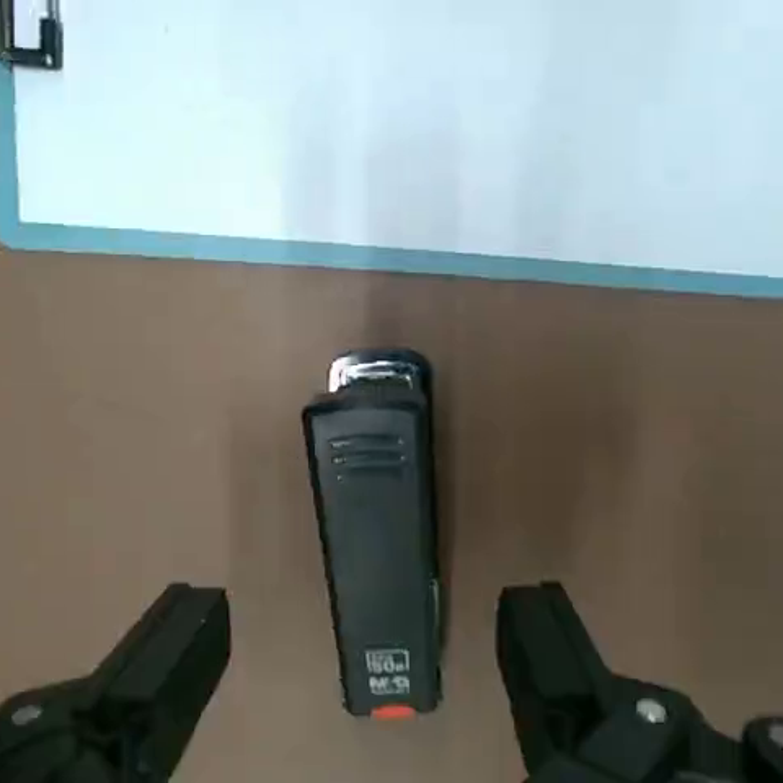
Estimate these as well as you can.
The estimated width of the stapler is 1.3 inches.
Judging from the image, the stapler is about 4.9 inches long.
Looking through the camera, the dark clip is about 8.7 inches away.
From the viewpoint of this photo, the stapler is 6.9 inches away.
The camera sees the paper at a depth of 9.1 inches.
A straight line from the paper at x=421, y=132 to the stapler at x=374, y=530 would be 5.7 inches long.
